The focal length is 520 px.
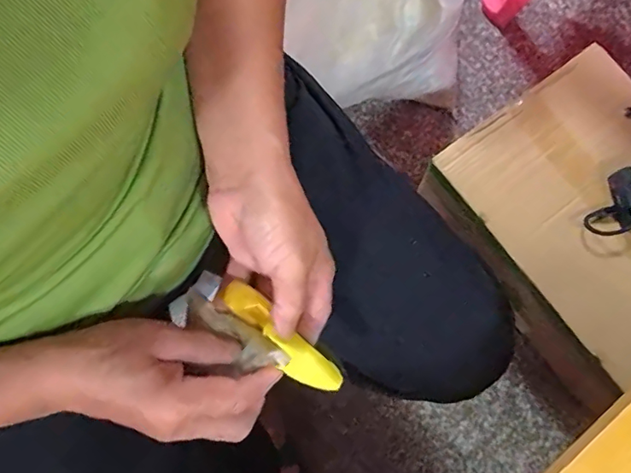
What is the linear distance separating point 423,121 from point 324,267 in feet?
1.904

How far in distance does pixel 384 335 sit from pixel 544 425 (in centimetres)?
29.5

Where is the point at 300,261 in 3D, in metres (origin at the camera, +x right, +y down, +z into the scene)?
(-0.009, 0.015, 0.304)

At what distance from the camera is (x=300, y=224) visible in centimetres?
30.3

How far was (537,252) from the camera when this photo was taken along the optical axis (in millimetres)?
639

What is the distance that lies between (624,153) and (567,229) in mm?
119

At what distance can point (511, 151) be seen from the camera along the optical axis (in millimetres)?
655

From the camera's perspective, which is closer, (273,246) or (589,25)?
(273,246)

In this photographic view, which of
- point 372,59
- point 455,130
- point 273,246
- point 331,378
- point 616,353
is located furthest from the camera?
point 455,130

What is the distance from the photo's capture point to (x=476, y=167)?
2.165 feet

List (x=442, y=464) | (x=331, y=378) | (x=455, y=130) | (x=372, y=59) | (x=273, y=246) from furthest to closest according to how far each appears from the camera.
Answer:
(x=455, y=130), (x=442, y=464), (x=372, y=59), (x=331, y=378), (x=273, y=246)

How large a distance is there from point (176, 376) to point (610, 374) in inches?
20.88

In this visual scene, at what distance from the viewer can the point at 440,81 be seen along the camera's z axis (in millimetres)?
803

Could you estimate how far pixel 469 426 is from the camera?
0.766m

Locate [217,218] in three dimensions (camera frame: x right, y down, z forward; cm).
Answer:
(-6.0, -1.1, 32.5)

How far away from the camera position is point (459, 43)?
861 millimetres

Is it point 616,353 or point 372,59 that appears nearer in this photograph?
point 616,353

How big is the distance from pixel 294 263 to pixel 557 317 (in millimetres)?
450

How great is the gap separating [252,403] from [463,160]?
450mm

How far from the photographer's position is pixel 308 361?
34.9cm

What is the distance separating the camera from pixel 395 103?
0.857 metres

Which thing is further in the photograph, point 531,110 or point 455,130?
point 455,130

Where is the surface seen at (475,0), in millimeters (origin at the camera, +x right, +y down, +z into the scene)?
(281, -416, 896)
